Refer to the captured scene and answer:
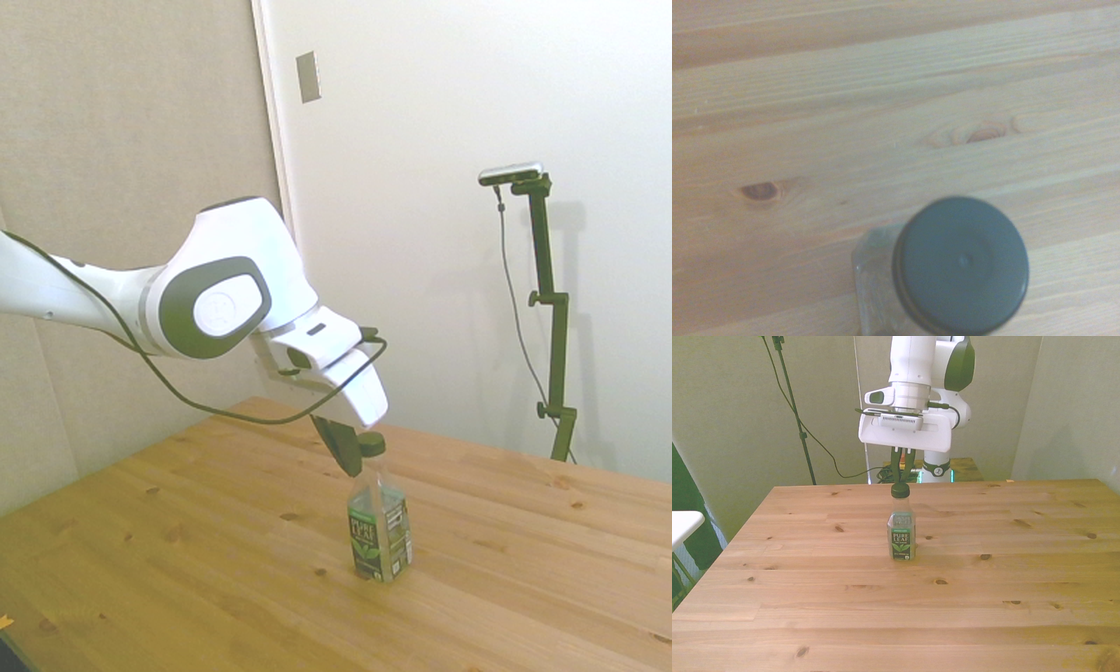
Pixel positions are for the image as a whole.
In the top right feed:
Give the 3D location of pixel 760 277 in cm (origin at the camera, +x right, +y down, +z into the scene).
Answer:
(-9.3, 7.3, 29.7)

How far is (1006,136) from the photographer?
347 mm

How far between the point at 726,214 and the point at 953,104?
196 mm

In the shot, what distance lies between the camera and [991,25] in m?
0.378

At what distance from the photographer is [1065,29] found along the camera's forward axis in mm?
384

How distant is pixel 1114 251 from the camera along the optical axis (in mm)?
326

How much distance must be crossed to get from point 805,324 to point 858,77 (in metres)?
0.194

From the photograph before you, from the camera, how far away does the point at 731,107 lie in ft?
1.092

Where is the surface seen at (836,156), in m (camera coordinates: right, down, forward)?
(-0.045, -0.013, 0.329)

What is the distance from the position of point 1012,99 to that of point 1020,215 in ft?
0.329

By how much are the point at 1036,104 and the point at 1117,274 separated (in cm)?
14.7

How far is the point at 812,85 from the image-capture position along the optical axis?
1.132 feet

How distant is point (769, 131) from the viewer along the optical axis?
0.330 m

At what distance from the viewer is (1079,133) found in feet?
1.160
